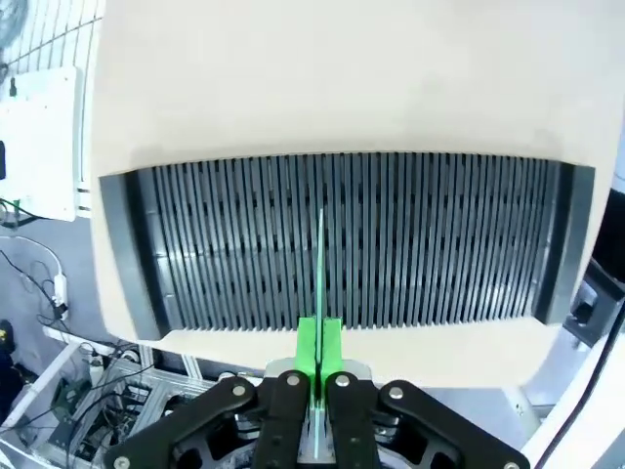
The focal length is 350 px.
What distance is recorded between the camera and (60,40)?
380mm

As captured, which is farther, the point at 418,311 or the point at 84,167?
the point at 84,167

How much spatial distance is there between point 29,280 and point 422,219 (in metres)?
1.931

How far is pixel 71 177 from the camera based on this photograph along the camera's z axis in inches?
17.64

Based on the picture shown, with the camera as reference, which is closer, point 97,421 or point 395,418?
point 395,418

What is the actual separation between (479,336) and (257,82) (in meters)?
0.376

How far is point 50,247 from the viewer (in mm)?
1325

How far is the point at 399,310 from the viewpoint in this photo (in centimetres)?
34.7

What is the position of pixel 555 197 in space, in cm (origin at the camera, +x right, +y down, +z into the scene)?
(25.2, -4.7, 30.0)

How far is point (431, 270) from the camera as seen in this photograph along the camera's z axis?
33.0 centimetres

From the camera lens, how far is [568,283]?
12.22 inches

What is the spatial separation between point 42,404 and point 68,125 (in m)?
2.087

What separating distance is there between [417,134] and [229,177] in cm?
17.9

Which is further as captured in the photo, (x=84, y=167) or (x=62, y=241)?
(x=62, y=241)

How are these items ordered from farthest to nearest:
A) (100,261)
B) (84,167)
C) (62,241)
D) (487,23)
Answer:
(62,241), (84,167), (100,261), (487,23)

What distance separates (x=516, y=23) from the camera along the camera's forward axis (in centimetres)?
25.9

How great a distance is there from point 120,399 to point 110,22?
154.4 centimetres

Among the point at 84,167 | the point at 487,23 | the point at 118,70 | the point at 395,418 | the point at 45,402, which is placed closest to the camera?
the point at 395,418

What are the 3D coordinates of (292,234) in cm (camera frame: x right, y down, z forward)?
(-1.9, -0.9, 32.7)

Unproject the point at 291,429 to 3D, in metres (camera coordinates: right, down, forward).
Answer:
(-0.006, 0.048, 0.082)

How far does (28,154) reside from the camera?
41.7 centimetres

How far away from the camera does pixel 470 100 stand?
0.293m

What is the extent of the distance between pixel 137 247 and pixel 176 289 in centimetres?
6.5
